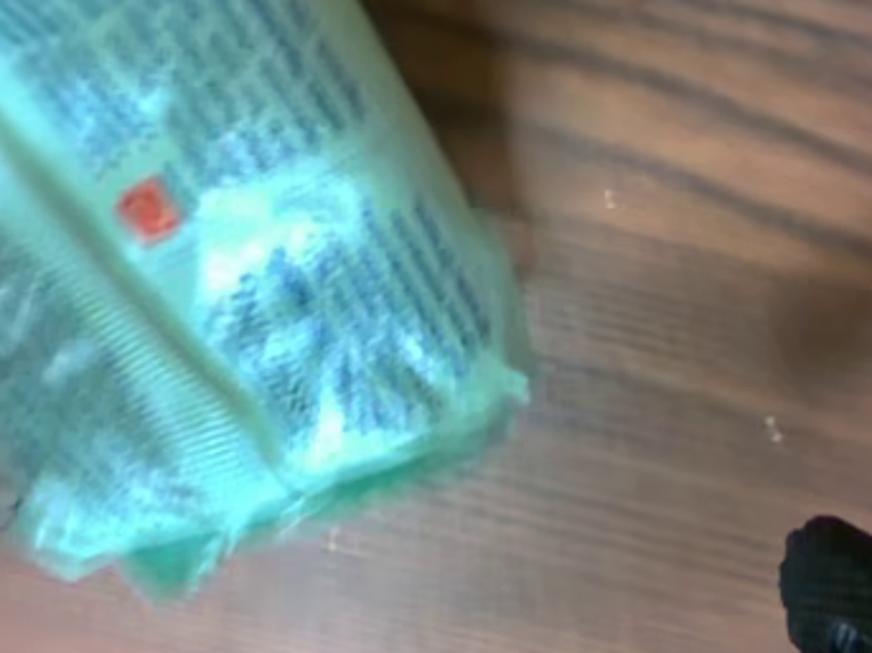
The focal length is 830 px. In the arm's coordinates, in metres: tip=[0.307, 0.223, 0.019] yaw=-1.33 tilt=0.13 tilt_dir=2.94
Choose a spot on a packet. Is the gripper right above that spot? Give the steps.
Packet: at (74, 184)
Spot straight below the gripper: (405, 402)
Error right in the image: about -0.029 m
Error up in the image: about 0.045 m
Image right, in the arm's axes = (cos(yaw), sin(yaw)) = (cos(-1.33), sin(-1.33)) = (0.238, -0.971)
Image up, in the arm's axes = (-sin(yaw), cos(yaw)) = (0.971, 0.238)
Move = error right * image right + error up * image up = -0.029 * (0.238, -0.971) + 0.045 * (0.971, 0.238) = (0.037, 0.039) m
Target = tip + move = (0.307, 0.223) + (0.037, 0.039) = (0.344, 0.262) m
Distance to move = sqrt(0.037^2 + 0.039^2) = 0.054 m
Lined up (within 0.02 m)? 0.054 >= 0.02, so no
